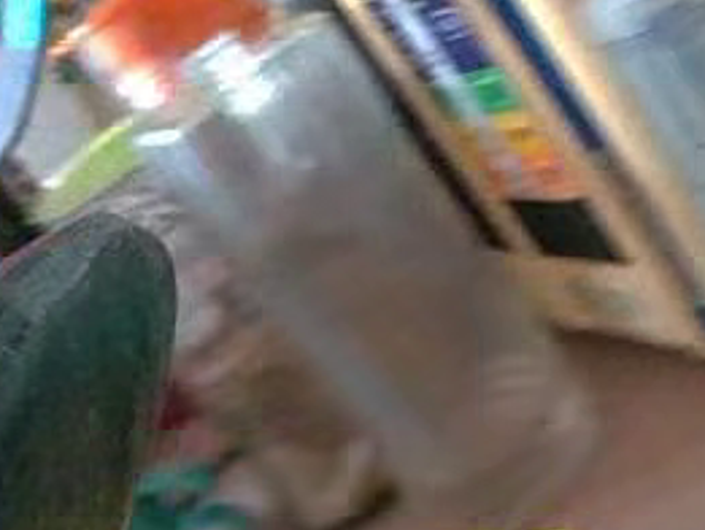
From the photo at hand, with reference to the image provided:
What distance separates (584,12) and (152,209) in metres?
0.219

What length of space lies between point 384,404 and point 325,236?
0.261 feet

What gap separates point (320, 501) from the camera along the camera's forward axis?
49.3 cm

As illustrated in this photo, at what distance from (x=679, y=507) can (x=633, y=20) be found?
7.13 inches

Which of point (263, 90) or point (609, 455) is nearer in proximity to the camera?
point (263, 90)

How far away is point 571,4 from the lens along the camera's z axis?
329mm

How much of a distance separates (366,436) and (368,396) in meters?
0.029

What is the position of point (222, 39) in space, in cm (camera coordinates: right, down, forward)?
(-4.6, -8.1, 38.8)

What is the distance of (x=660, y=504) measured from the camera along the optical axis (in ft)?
1.277

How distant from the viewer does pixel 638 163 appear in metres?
0.353

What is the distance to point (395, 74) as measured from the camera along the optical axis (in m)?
0.451

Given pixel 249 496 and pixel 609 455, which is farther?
pixel 249 496

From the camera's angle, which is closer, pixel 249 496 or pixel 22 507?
pixel 22 507

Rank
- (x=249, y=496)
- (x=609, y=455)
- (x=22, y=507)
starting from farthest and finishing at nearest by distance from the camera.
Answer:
(x=249, y=496)
(x=609, y=455)
(x=22, y=507)

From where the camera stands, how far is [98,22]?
1.261 feet

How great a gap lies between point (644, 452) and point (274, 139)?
18.6 centimetres

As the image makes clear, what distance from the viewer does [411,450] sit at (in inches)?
17.80

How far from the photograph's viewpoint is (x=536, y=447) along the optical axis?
431 millimetres

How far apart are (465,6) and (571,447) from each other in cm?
18.0

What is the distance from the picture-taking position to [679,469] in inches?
15.64

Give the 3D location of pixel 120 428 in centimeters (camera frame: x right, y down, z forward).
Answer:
(-1.8, 1.3, 8.9)

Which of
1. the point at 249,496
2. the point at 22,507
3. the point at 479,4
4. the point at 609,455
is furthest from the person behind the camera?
the point at 249,496

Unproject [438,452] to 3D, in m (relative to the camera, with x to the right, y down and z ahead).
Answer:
(0.036, 0.076, 0.446)
